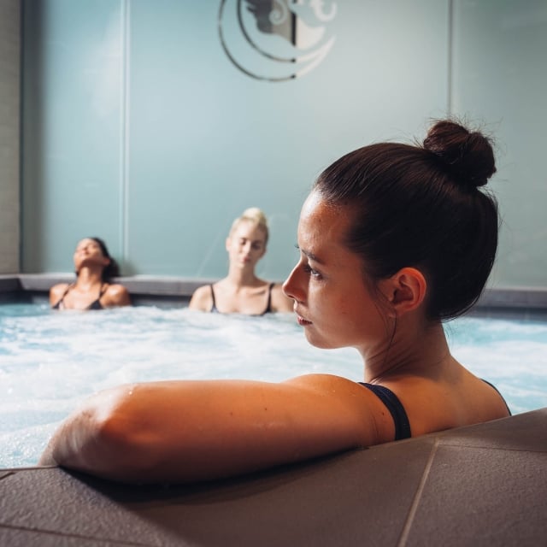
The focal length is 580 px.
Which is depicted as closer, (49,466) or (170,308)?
(49,466)

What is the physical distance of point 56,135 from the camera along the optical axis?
6953 mm

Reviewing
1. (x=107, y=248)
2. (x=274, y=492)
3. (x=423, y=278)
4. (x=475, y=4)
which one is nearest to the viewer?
(x=274, y=492)

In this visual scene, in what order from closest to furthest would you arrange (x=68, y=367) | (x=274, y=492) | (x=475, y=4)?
(x=274, y=492) → (x=68, y=367) → (x=475, y=4)

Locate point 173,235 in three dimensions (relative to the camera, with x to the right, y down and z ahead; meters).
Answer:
(-1.13, -0.43, 6.56)

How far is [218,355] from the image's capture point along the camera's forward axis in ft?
10.8

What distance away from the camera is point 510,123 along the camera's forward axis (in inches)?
219

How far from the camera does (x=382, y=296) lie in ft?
3.73

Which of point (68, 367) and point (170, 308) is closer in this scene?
point (68, 367)

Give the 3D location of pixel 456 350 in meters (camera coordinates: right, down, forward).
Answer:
(1.15, 0.49, 3.66)

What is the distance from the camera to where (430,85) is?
576 centimetres

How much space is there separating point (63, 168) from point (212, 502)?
6.82 m

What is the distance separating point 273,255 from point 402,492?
5.44 metres

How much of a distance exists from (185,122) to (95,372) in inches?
170

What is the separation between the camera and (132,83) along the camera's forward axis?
6.65m

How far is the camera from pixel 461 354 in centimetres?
354

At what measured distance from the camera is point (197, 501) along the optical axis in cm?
78

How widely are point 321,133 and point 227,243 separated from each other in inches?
67.8

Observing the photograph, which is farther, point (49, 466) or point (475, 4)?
point (475, 4)

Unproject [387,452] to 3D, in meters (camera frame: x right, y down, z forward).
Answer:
(0.19, 0.29, 0.96)

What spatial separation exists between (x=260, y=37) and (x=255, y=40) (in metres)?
0.07

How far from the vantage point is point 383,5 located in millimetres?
5852

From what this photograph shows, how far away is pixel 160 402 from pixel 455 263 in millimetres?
664
